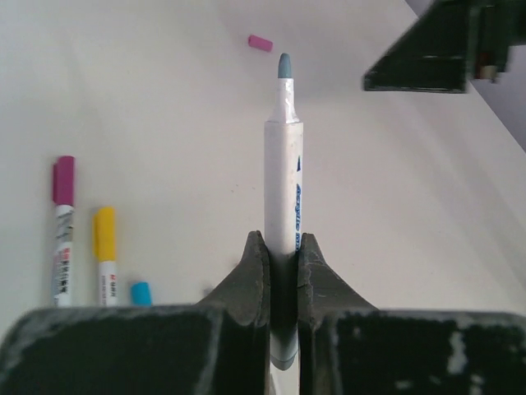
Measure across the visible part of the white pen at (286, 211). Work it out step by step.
Actual size: about 1.2 cm
Edge pixels: (265, 211), (301, 211)
Size in pixels = 301 - 265 = 36 px
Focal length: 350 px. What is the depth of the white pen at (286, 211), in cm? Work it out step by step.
Distance from the camera = focal length * actual size / size in pixels = 350 * 1.2 / 36 = 11.7 cm
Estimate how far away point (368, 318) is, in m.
0.034
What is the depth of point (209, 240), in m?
0.291
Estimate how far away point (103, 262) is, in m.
0.240
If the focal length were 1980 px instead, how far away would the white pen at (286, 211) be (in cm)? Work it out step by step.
Distance from the camera = focal length * actual size / size in pixels = 1980 * 1.2 / 36 = 66.0 cm
